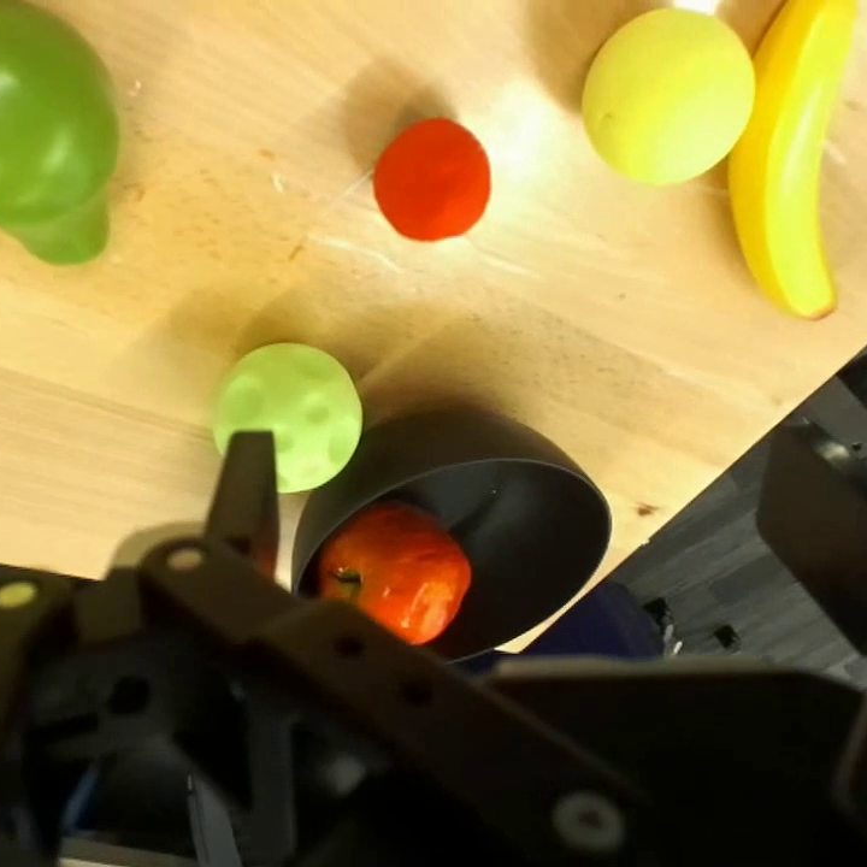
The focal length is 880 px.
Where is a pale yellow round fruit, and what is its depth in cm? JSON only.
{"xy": [667, 96], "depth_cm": 31.2}
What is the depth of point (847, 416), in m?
1.681
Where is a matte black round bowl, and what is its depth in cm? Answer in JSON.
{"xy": [459, 435], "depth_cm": 41.3}
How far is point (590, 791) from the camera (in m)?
0.070
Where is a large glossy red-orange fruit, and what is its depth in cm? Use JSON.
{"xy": [393, 571], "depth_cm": 44.7}
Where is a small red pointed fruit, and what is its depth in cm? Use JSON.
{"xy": [434, 180], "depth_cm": 32.1}
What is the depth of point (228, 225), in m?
0.354
